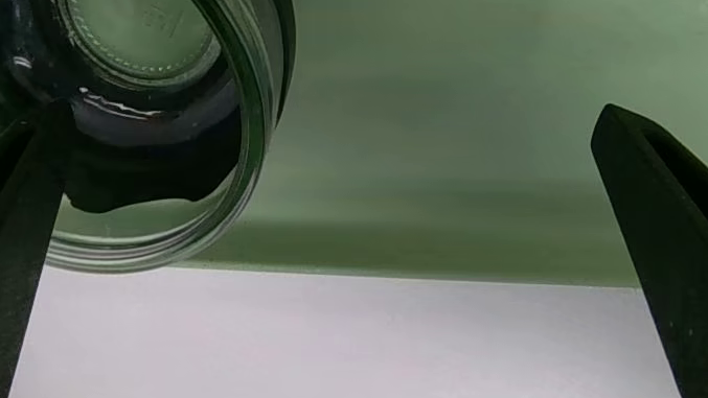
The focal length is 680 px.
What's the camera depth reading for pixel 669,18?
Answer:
I'd say 14.6 cm.
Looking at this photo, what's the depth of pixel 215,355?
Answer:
The camera is 22.0 cm from pixel 215,355.
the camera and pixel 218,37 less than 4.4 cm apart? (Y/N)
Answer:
N
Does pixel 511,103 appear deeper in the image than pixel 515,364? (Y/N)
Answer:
N
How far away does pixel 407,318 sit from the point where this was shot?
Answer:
Somewhere near 20.2 cm.
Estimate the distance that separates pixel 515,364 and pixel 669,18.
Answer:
Best guess: 10.7 cm.
